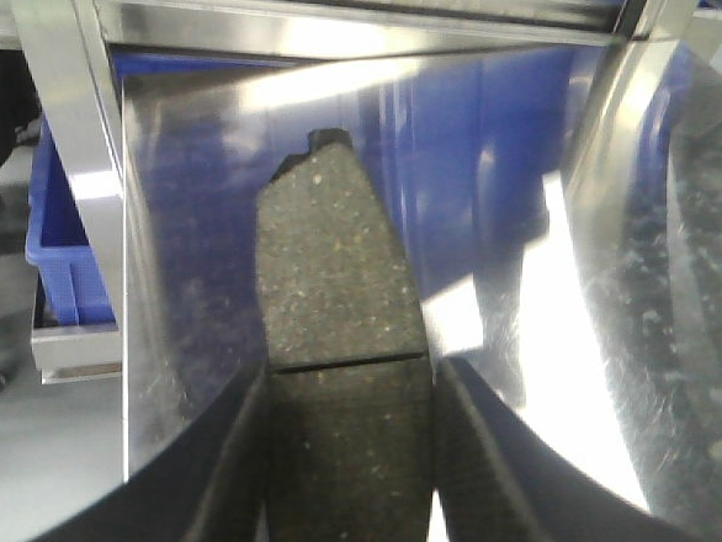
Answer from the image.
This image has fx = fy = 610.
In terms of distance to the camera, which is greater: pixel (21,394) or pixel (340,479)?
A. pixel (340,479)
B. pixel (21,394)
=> B. pixel (21,394)
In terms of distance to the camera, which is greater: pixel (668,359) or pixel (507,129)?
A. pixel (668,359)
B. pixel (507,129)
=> B. pixel (507,129)
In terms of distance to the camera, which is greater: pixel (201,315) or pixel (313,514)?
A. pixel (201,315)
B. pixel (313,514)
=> A. pixel (201,315)
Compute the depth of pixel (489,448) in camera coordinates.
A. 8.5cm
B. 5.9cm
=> A. 8.5cm
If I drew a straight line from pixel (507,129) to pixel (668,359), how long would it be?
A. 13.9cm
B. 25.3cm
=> B. 25.3cm
